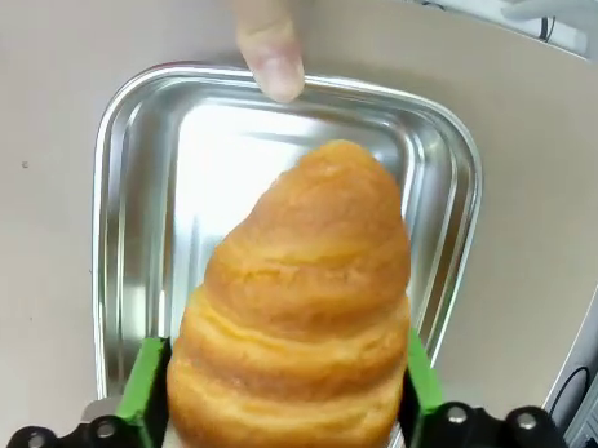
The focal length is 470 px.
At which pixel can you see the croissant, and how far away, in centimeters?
[299, 319], 9.7 centimeters

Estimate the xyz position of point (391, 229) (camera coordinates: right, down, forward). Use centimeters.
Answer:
(2.1, 0.1, 10.3)

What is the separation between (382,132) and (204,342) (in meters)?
0.125

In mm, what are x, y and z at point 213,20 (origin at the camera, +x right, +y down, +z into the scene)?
(-35, -86, 182)

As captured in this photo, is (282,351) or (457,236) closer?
(282,351)

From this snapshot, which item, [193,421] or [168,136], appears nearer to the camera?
[193,421]

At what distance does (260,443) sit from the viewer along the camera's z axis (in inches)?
3.83

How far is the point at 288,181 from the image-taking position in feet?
0.335

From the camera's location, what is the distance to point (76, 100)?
0.190m

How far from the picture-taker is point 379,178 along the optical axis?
0.103 m

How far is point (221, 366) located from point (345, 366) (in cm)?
2.8

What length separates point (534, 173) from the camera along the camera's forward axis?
20.0 cm

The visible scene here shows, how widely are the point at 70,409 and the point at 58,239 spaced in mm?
113

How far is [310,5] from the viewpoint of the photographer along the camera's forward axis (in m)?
0.180

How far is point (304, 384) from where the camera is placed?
0.098 m

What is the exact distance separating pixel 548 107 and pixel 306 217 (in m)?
0.157

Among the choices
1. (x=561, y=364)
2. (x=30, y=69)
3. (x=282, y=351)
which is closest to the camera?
(x=282, y=351)

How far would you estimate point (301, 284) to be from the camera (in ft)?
0.318
